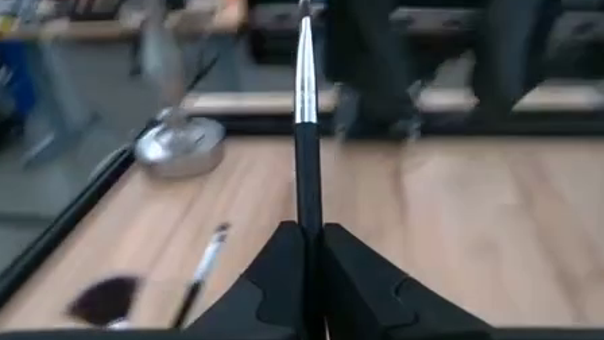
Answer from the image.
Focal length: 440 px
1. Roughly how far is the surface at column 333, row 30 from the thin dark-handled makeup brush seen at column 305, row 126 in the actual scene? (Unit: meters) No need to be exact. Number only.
0.10
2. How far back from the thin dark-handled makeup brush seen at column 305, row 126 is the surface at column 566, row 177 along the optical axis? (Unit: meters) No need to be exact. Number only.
0.44
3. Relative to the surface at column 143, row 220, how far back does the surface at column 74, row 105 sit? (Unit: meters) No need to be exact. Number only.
2.57
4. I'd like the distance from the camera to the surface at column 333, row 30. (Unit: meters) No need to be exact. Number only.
0.19
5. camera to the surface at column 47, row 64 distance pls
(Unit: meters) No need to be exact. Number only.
2.88
